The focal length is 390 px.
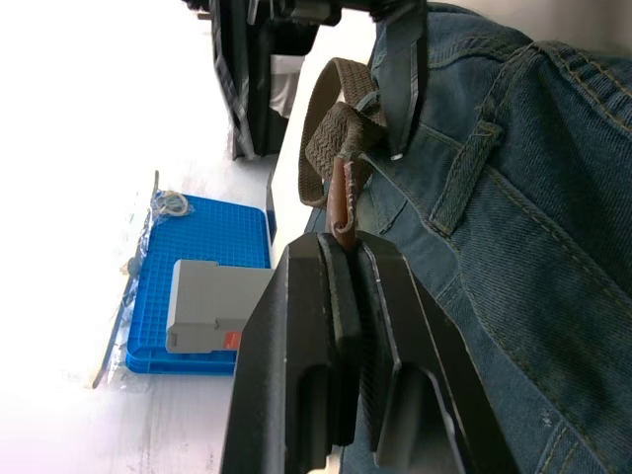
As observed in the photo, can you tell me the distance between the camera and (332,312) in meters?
0.07

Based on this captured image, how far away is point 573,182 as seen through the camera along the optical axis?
0.510ft

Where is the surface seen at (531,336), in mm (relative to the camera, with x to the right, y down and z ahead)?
(86, 40, 154)

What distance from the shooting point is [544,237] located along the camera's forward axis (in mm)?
157

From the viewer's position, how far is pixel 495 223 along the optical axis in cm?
17.6

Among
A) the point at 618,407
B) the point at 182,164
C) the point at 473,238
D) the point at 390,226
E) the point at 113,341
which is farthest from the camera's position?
the point at 182,164

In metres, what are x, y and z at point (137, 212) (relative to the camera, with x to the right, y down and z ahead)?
(-0.347, -0.046, 0.755)

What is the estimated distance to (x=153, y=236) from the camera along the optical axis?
698 mm

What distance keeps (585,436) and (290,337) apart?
5.47 inches

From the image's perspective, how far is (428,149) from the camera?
8.87 inches

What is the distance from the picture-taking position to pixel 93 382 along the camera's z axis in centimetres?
56.4

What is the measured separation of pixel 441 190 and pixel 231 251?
1.873 feet

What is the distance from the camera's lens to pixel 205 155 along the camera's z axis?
93.6 cm

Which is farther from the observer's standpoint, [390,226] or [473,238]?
[390,226]

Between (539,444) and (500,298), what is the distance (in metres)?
0.06

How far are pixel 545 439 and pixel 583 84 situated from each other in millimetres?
146

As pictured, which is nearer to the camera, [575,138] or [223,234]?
[575,138]

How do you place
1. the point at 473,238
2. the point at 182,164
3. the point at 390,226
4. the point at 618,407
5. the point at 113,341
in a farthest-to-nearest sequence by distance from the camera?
1. the point at 182,164
2. the point at 113,341
3. the point at 390,226
4. the point at 473,238
5. the point at 618,407

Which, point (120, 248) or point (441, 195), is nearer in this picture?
point (441, 195)

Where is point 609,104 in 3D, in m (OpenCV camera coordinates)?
(0.114, -0.051, 0.150)

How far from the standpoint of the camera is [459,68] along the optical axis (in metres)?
0.21

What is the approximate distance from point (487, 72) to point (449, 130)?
0.03 metres
